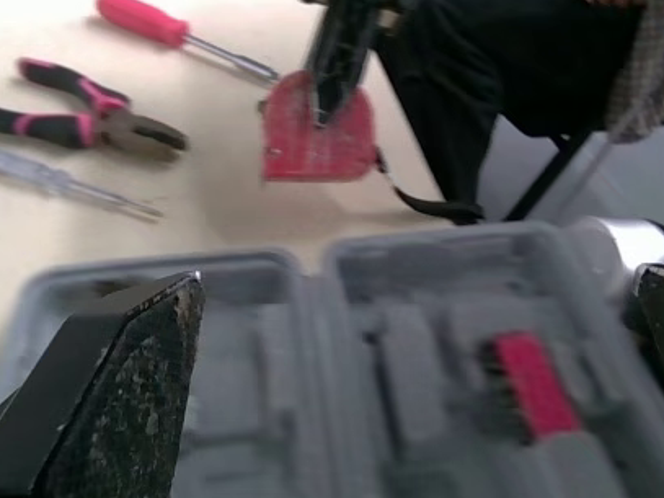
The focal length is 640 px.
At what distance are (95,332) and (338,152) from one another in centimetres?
24.4

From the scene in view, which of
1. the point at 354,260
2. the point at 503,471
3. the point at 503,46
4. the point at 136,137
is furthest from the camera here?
the point at 503,46

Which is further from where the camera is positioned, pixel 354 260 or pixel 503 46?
pixel 503 46

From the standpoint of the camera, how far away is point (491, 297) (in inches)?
10.36

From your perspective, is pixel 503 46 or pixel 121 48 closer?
pixel 121 48

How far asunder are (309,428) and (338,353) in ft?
0.107

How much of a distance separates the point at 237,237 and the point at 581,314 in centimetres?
15.9

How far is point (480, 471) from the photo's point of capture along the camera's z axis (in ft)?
0.703

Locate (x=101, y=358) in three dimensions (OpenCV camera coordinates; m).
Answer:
(-0.024, 0.011, 0.069)

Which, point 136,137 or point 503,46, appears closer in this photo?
point 136,137

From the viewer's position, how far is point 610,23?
2.683 ft

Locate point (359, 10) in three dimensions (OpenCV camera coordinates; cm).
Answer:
(1.3, -11.2, 29.7)

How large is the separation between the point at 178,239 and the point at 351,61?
0.118 meters

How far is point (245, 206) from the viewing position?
1.071 feet

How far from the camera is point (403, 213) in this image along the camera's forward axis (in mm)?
321

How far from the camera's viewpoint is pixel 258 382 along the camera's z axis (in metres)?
0.237

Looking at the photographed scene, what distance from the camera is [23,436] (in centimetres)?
6.1

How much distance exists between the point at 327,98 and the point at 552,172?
2.439 feet

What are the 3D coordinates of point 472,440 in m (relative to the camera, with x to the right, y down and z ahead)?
(0.049, 0.066, 0.222)

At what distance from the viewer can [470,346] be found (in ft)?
0.811

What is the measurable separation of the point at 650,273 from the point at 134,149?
12.38 inches

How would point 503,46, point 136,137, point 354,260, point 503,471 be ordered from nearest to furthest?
1. point 503,471
2. point 354,260
3. point 136,137
4. point 503,46

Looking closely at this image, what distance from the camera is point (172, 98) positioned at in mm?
400
